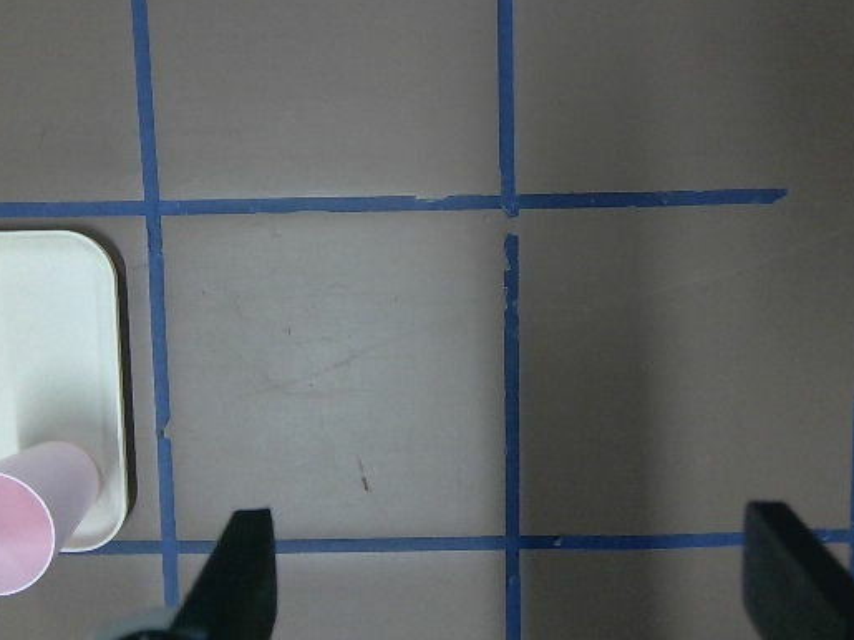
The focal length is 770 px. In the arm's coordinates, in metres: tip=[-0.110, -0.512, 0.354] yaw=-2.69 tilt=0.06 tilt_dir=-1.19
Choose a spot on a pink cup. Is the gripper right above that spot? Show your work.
Pink cup: at (0, 519)
Spot straight below the gripper: (466, 299)
Error right in the image ~ -0.289 m
Error up in the image ~ -0.122 m
Image right, in the arm's axes = (cos(yaw), sin(yaw)) = (cos(-2.69), sin(-2.69)) = (-0.900, -0.436)
Image up, in the arm's axes = (-sin(yaw), cos(yaw)) = (0.436, -0.900)
Move = error right * image right + error up * image up = -0.289 * (-0.900, -0.436) + (-0.122) * (0.436, -0.900) = (0.207, 0.236) m
Goal = tip + move = (-0.110, -0.512) + (0.207, 0.236) = (0.097, -0.276) m
Distance to move = sqrt(0.207**2 + 0.236**2) = 0.314 m
Lined up (within 0.02 m)? 0.314 >= 0.02, so no
